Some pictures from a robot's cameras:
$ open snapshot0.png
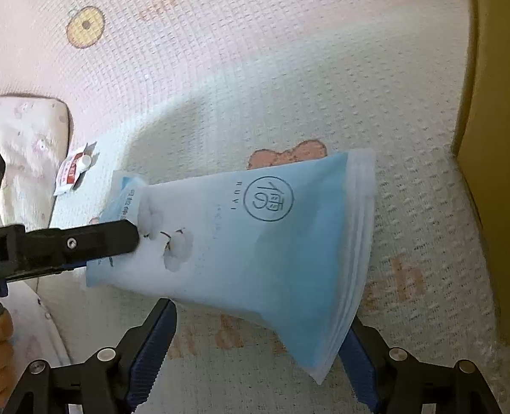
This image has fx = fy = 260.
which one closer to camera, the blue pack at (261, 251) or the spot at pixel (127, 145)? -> The blue pack at (261, 251).
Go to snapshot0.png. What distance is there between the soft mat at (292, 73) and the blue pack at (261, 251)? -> About 16.7 centimeters.
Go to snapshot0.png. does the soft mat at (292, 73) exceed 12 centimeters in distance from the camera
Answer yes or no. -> Yes.
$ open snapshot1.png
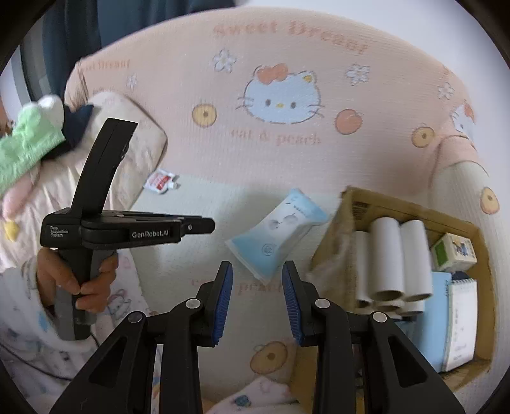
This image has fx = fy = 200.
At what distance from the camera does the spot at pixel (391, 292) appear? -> About 17.1 centimeters.
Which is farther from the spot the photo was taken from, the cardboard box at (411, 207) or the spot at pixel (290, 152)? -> The spot at pixel (290, 152).
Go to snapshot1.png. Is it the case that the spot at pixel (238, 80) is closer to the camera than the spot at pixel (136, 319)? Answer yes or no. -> No.
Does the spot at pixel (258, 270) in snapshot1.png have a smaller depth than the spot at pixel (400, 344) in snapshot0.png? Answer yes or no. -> No.
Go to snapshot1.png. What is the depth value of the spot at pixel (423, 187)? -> About 35.1 centimeters.
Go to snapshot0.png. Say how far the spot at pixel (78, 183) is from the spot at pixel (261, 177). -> About 29.4 centimeters.
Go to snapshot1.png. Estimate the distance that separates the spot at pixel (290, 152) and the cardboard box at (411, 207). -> About 32.4 centimeters.
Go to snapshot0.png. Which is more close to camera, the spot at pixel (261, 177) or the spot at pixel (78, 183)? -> The spot at pixel (261, 177).
